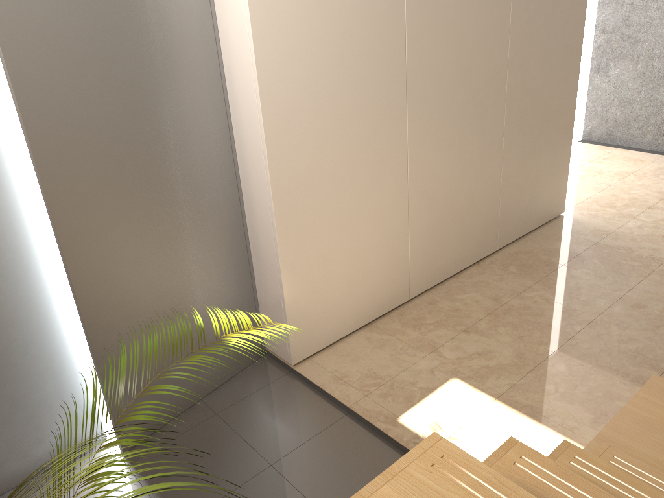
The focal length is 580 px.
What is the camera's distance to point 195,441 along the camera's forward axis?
2.31 metres

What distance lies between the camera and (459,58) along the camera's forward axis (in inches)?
110

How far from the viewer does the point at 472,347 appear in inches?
106

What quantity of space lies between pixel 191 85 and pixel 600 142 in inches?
179

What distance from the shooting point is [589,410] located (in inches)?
89.2

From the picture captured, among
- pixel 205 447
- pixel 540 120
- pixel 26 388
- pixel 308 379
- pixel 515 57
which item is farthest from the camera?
pixel 540 120

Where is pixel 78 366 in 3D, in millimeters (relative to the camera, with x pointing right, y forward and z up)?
(-964, 2190, -448)

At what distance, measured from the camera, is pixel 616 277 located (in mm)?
3182

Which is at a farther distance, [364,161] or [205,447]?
[364,161]

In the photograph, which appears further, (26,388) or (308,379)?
(308,379)

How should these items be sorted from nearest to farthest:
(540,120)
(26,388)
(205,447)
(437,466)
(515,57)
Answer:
(437,466), (26,388), (205,447), (515,57), (540,120)

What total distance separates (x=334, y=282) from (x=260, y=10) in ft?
3.99

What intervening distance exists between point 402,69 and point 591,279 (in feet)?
5.26

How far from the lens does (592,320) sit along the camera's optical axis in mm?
2822

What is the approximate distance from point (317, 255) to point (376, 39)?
3.14 feet

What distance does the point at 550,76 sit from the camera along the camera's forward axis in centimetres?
340

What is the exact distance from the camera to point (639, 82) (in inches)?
199

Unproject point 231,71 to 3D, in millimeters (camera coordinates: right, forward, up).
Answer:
(-384, 2205, 683)

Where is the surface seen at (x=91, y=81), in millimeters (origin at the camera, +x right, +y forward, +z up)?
(-772, 1842, 537)

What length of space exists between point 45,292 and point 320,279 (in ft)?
3.66

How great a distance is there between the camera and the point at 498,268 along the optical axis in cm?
337

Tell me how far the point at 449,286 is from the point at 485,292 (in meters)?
0.20

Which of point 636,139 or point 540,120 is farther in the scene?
point 636,139
